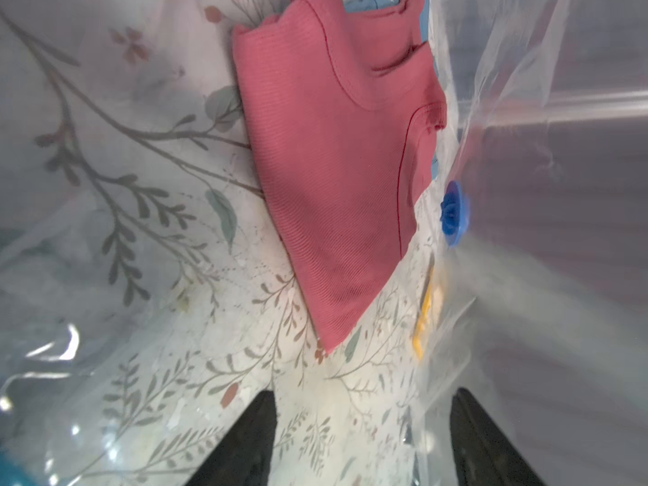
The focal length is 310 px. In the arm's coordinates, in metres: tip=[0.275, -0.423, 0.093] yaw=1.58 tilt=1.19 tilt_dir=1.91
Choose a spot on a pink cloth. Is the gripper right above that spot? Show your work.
Pink cloth: pixel (342, 94)
Going straight down, the gripper lands at: (195, 353)
Gap right in the picture: about 0.081 m
Gap up in the picture: about 0.108 m
Picture right, in the arm's axes = (cos(yaw), sin(yaw)) = (cos(1.58), sin(1.58)) = (-0.009, 1.000)
Picture up, in the arm's axes = (-sin(yaw), cos(yaw)) = (-1.000, -0.009)
Move = gap right * picture right + gap up * picture up = 0.081 * (-0.009, 1.000) + 0.108 * (-1.000, -0.009) = (-0.109, 0.080) m
Target = tip + move = (0.275, -0.423) + (-0.109, 0.080) = (0.166, -0.343) m
Distance to move = sqrt((-0.109)^2 + 0.080^2) = 0.135 m
Lined up (within 0.02 m)? 0.135 >= 0.02, so no
